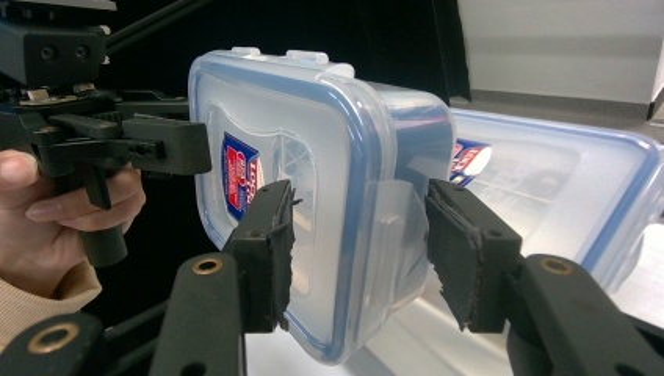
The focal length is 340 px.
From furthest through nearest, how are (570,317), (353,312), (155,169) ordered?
1. (155,169)
2. (353,312)
3. (570,317)

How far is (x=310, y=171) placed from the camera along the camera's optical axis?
98 mm

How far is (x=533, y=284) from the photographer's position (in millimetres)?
61

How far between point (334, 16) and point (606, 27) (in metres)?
1.036

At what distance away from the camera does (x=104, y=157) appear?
0.159 meters

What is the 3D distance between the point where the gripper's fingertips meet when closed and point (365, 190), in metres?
0.030

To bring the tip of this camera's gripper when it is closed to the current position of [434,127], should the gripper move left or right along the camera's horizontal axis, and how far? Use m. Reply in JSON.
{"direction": "right", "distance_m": 0.020}

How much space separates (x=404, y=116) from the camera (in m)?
0.089

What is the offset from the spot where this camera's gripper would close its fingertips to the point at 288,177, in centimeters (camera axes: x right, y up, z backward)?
(-2.3, 1.0, -0.2)

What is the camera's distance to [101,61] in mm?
219

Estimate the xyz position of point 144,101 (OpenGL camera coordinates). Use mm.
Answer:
(-121, 56, -220)

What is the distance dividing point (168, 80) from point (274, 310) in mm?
1092

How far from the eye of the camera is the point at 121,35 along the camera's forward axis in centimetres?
87.2

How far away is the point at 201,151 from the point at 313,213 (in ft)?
0.270

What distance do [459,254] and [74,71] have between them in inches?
9.52

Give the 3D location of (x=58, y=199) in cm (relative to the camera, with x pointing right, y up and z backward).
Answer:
(-16.6, -0.7, -20.6)

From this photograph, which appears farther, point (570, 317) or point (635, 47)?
point (635, 47)

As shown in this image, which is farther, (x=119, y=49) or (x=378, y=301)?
(x=119, y=49)

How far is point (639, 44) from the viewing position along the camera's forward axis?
125.3 cm

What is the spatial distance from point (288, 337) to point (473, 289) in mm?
449

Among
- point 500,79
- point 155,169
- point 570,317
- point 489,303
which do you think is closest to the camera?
point 570,317

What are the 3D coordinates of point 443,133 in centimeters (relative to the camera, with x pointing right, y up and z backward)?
(3.3, 1.5, -9.8)

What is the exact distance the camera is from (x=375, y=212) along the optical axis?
8.6cm

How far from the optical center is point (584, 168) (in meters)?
0.183

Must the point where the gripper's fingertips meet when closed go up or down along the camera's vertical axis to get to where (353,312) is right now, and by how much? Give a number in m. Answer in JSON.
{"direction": "down", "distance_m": 0.028}

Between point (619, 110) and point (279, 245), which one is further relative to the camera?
point (619, 110)

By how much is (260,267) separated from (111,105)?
0.198 meters
